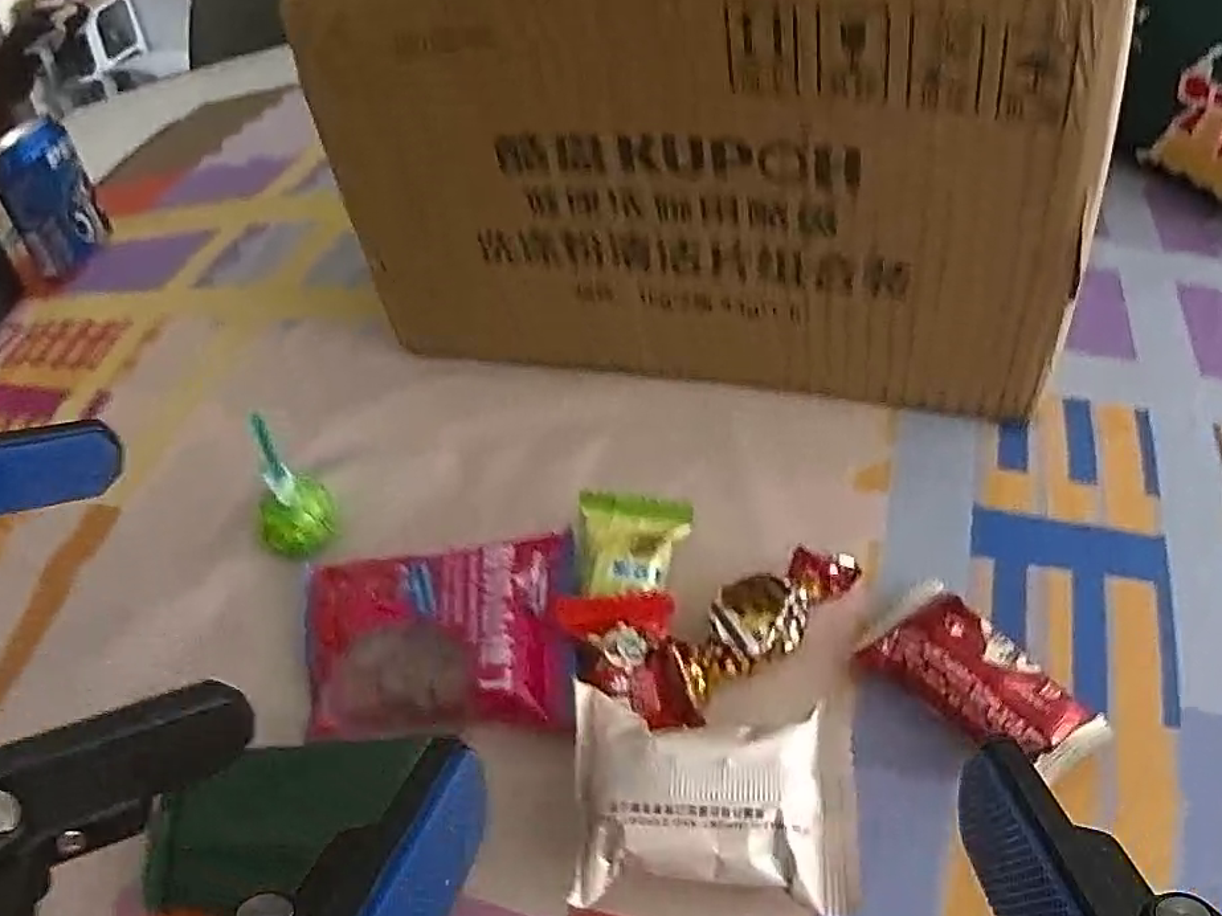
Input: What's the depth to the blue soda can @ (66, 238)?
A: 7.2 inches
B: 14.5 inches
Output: B
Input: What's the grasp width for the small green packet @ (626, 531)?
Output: 1.0 inches.
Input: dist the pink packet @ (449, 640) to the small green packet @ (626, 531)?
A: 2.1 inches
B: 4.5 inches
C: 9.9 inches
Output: A
